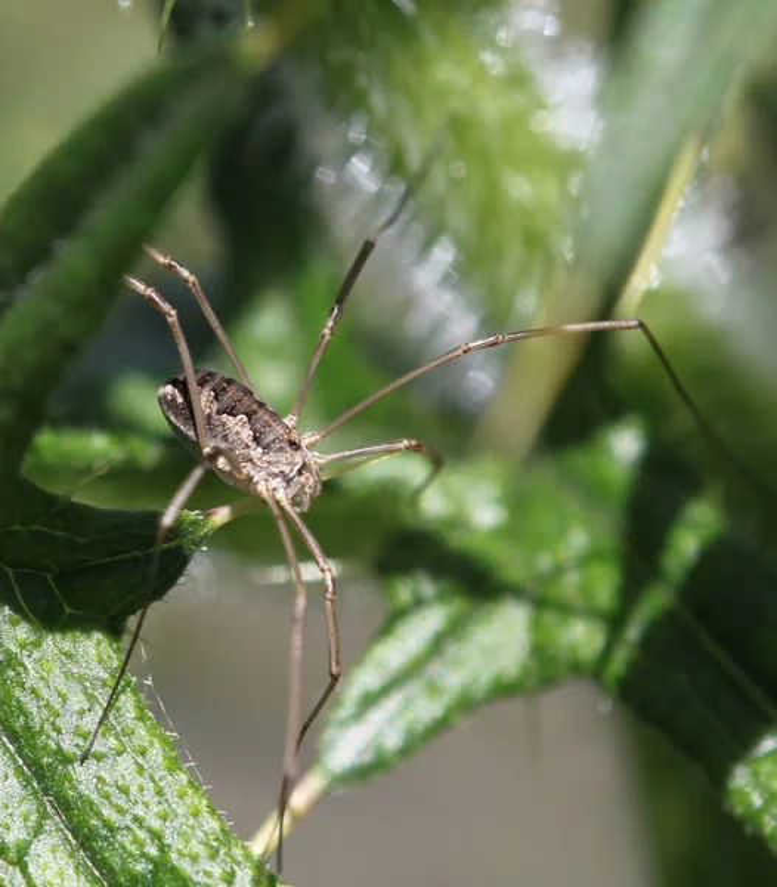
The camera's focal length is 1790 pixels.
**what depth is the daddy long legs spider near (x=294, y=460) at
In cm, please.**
7.6

